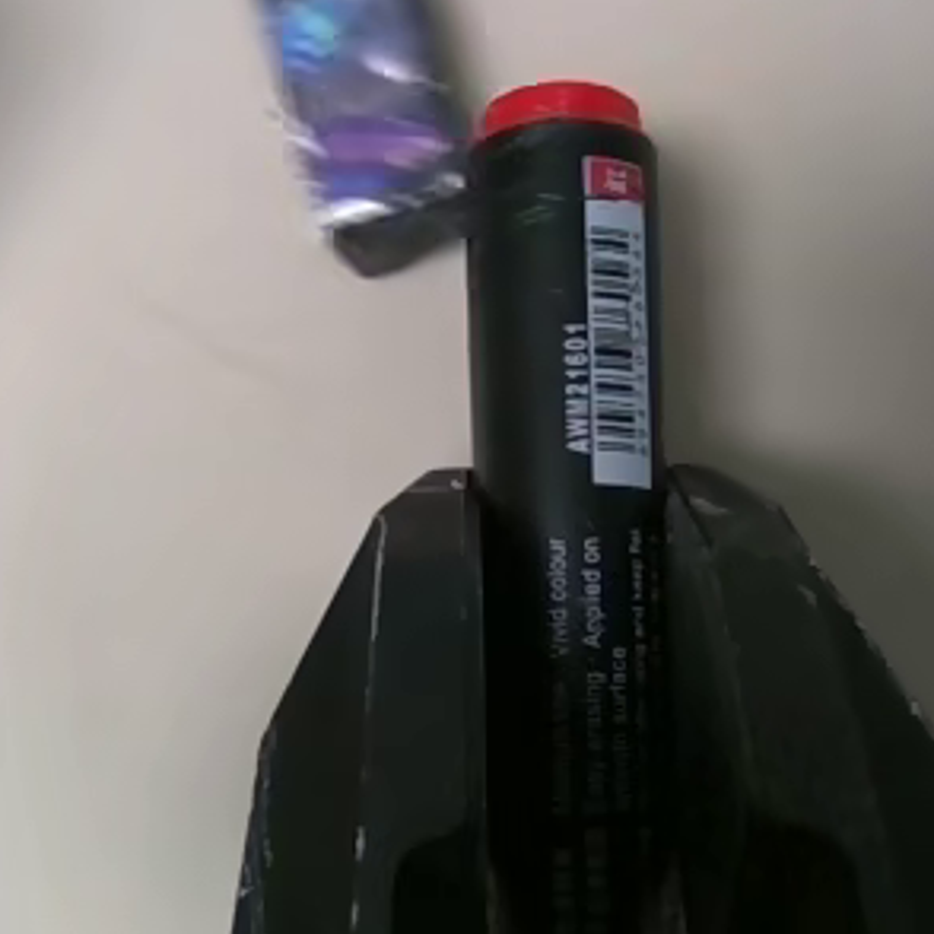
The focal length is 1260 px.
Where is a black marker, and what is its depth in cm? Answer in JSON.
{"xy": [570, 411], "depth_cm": 11.5}
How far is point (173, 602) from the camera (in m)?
0.137
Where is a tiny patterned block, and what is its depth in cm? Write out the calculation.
Location: (344, 81)
Edge pixels: (277, 90), (448, 43)
Apparent size = sqrt((448 - 277)**2 + (90 - 43)**2) = 177 px
Actual size ~ 1.9 cm
Depth = focal length * actual size / apparent size = 1260 * 1.9 / 177 = 13.5 cm
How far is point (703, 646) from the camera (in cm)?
9.8
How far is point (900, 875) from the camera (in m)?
0.075
